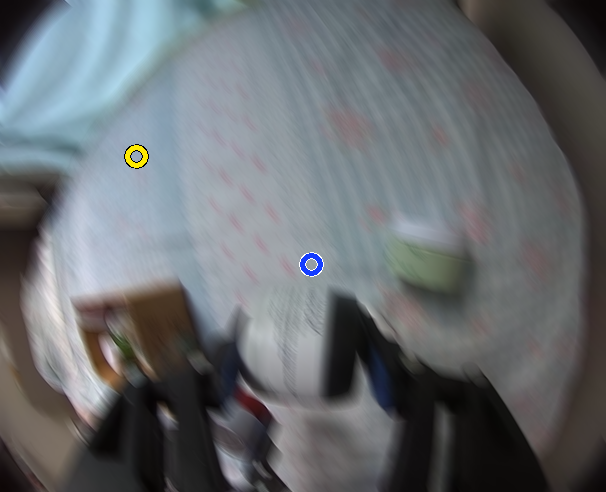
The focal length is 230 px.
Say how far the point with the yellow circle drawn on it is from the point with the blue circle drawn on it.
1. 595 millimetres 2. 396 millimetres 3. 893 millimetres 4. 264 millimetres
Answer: 2. 396 millimetres
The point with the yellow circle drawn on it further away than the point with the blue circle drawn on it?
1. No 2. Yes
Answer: 2. Yes
